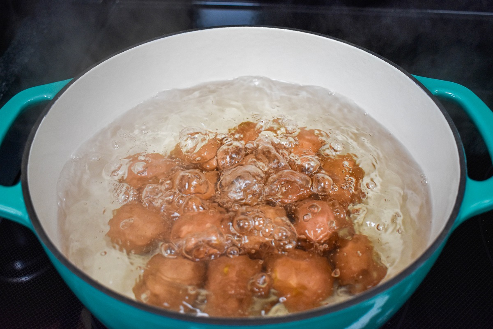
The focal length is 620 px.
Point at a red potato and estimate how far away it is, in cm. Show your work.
Pixel: (170, 282)
Opposite edges: (132, 289), (204, 276)
Apparent span = sqrt((204 - 132)^2 + (289 - 276)^2) = 73 px
Physical span ≈ 4.6 cm
Depth = focal length * physical span / apparent span = 620 * 4.6 / 73 = 39.1 cm
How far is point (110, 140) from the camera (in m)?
0.500
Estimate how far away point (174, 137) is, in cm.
50.9
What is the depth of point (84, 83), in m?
0.467
